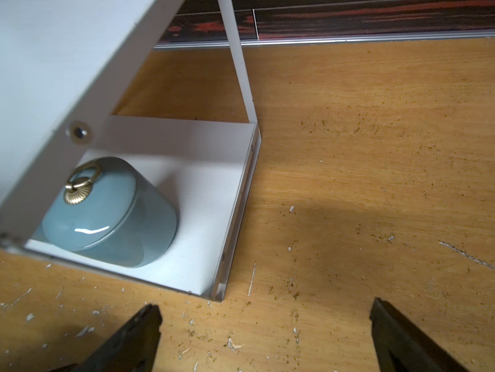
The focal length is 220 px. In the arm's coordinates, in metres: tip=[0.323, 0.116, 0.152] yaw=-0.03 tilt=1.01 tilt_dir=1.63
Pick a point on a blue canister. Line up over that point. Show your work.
Blue canister: at (110, 218)
Where the gripper would land: (281, 325)
Gap right in the picture ≈ -0.118 m
Gap up in the picture ≈ 0.059 m
Picture right, in the arm's axes = (cos(yaw), sin(yaw)) = (cos(-0.03), sin(-0.03)) = (1.000, -0.030)
Picture up, in the arm's axes = (-sin(yaw), cos(yaw)) = (0.030, 1.000)
Move = gap right × picture right + gap up × picture up = -0.118 × (1.000, -0.030) + 0.059 × (0.030, 1.000) = (-0.116, 0.063) m
New position = tip + move = (0.323, 0.116) + (-0.116, 0.063) = (0.207, 0.179) m
Length of the move = √((-0.116)² + 0.063²) = 0.132 m
Already lined up (within 0.02 m)? 0.132 ≥ 0.02, so no
